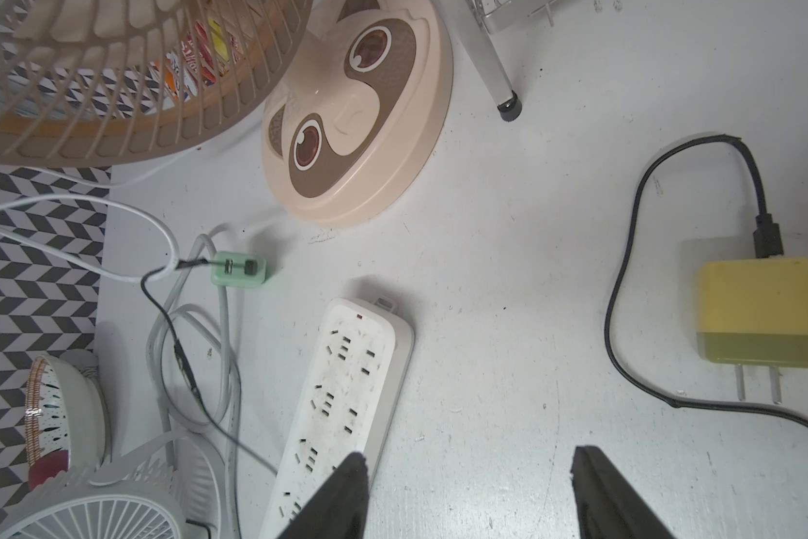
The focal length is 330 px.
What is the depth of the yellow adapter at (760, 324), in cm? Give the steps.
Real size ~ 4.4 cm
Opposite edges: (760, 259), (761, 364)
Apparent size = sqrt((761 - 760)**2 + (364 - 259)**2) = 105 px
Depth = focal length * real size / apparent size = 330 * 4.4 / 105 = 13.8 cm
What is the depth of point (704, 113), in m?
0.180
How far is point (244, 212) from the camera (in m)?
0.351
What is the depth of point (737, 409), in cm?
15.9
